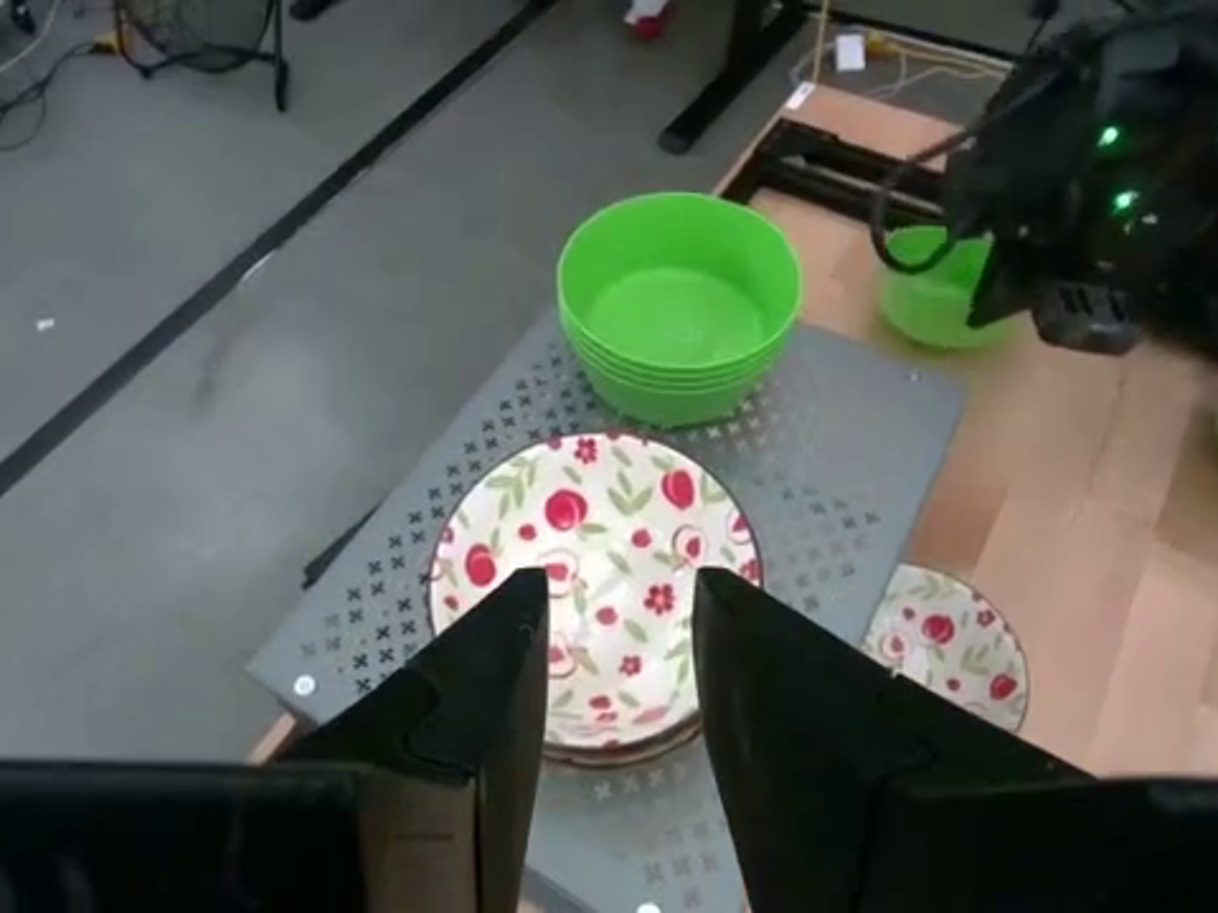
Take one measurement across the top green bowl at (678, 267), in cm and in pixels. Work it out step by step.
Real span ≈ 12.2 cm
Opposite edges: (559, 284), (800, 284)
Span in the image = 800 − 559 = 241 px
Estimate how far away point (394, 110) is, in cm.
230.7
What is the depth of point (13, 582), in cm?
150.3
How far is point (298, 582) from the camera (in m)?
1.485
